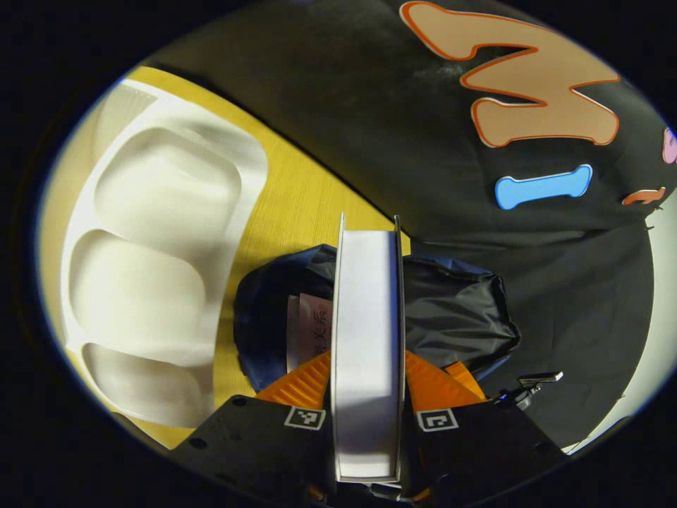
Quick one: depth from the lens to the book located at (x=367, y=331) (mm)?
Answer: 111 millimeters.
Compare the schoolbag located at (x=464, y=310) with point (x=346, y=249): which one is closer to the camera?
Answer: Point (x=346, y=249).
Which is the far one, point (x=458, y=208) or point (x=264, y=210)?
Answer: Point (x=458, y=208).
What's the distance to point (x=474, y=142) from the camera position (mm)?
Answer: 279 millimeters.
